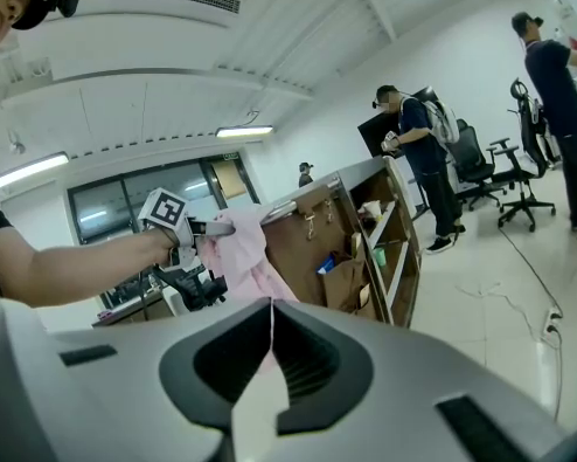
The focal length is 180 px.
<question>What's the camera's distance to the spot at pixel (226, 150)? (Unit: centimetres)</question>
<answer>The camera is 352.7 centimetres from the spot at pixel (226, 150).</answer>
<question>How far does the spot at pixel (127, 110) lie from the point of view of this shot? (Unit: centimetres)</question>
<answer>Around 136.7 centimetres.</answer>
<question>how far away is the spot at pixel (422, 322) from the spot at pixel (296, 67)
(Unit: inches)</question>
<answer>Around 134.7 inches.</answer>
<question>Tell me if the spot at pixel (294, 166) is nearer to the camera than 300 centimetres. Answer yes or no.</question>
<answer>No.</answer>
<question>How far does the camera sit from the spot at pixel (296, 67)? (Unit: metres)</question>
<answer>It's roughly 2.109 metres from the lens.</answer>
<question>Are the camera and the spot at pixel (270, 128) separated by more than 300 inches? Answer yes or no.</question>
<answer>No.</answer>
